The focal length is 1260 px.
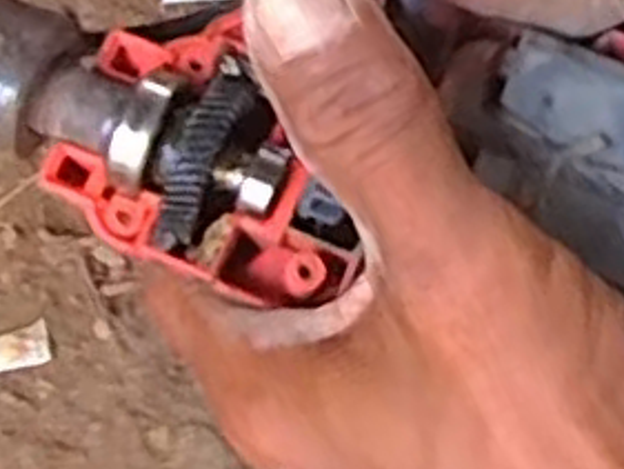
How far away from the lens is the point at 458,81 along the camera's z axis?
242 mm

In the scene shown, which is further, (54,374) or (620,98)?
(54,374)

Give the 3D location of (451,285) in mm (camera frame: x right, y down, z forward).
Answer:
(21, 8, 195)

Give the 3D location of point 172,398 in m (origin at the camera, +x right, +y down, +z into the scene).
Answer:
(-0.040, 0.047, 0.361)

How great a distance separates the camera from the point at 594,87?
24.1cm

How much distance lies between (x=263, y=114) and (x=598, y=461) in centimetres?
10.1

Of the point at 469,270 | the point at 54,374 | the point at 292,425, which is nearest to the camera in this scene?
the point at 469,270

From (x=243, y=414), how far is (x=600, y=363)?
7.1 cm

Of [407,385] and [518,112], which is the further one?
[518,112]

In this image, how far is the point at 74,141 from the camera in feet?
0.843

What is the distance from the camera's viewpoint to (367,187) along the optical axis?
203 mm

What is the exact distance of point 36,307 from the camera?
0.361 meters

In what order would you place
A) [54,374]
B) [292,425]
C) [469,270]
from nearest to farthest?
1. [469,270]
2. [292,425]
3. [54,374]

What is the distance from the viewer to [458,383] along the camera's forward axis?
20.0 centimetres

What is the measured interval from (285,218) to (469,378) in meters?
0.070

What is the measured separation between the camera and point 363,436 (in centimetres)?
21.9

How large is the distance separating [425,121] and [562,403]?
1.91 inches

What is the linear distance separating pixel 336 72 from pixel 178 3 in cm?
19.4

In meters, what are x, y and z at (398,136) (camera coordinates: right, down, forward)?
(0.014, -0.016, 0.202)

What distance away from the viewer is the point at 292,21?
0.205 m

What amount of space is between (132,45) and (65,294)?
0.118m

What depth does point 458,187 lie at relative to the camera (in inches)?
7.88
